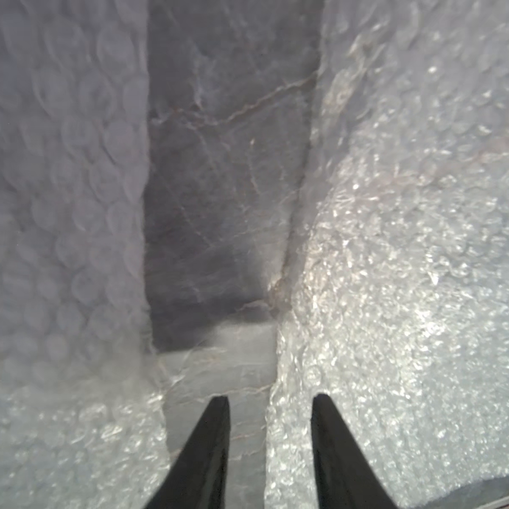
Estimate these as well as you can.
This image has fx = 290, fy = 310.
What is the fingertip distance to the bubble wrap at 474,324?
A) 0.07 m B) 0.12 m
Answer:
B
